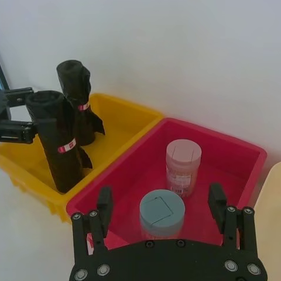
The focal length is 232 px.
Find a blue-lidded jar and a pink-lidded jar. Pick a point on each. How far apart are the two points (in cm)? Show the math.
Blue-lidded jar: at (162, 214), depth ≈ 24.3 cm
Pink-lidded jar: at (183, 161), depth ≈ 31.0 cm
Difference in the image plane ≈ 6.0 cm
Depth difference = 31.0 − 24.3 = 6.7 cm
Total distance = √(difference in the image plane² + depth difference²) = √(6.0² + 6.7²) = 9.0 cm
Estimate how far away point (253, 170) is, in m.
0.313
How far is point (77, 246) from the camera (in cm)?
12.6
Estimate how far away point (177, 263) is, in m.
0.101
